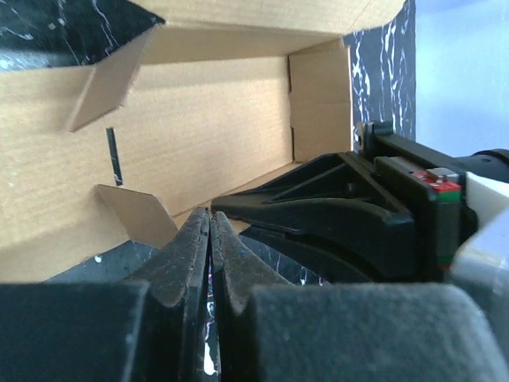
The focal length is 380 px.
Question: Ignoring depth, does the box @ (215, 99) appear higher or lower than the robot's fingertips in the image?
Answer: higher

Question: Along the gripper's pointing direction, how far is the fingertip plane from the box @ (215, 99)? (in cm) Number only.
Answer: 11.4

